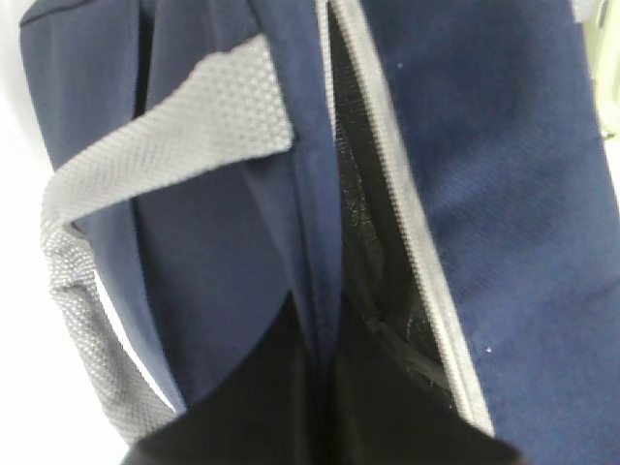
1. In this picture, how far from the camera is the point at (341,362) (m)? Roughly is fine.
Maybe 0.08 m.
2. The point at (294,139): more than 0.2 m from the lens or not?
No.
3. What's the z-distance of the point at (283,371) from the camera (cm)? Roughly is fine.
I'd estimate 8 cm.
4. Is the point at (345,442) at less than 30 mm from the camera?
No.
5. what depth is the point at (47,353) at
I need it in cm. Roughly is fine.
About 28 cm from the camera.
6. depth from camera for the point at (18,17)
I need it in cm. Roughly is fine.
Looks like 25 cm.
